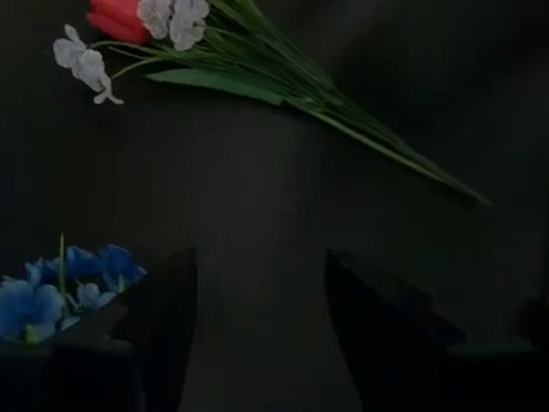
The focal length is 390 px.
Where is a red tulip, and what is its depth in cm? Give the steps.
Location: (113, 17)
Edges: (91, 3), (143, 25)
Span in the image = √((143 - 91)² + (25 - 3)²) = 56 px
Real span ≈ 4.1 cm
Depth = focal length × real span / span in the image = 390 × 4.1 / 56 = 28.6 cm
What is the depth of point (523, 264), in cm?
30.9
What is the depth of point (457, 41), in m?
0.36
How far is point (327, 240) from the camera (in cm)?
28.2
